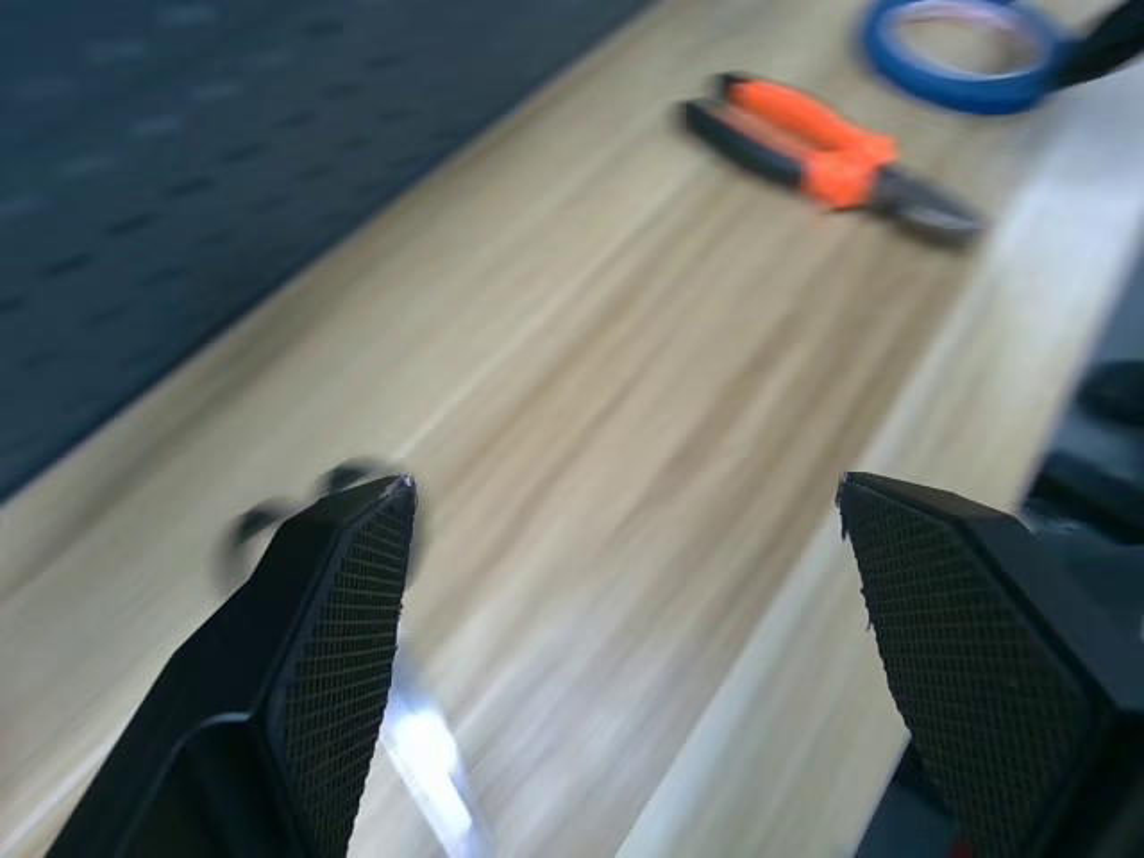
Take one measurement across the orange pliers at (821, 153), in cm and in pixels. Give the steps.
Real span ≈ 14.7 cm
Opposite edges: (709, 97), (978, 232)
Span in pixels = √((978 − 709)² + (232 − 97)²) = 301 px
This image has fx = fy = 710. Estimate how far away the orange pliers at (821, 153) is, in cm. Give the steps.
Distance from the camera = focal length × real span ÷ span in pixels = 710 × 14.7 ÷ 301 = 34.7 cm
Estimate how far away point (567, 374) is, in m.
0.278
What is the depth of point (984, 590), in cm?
7.0
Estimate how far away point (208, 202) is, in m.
0.242
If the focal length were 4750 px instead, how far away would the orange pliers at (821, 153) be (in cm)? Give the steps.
Distance from the camera = focal length × real span ÷ span in pixels = 4750 × 14.7 ÷ 301 = 232.0 cm
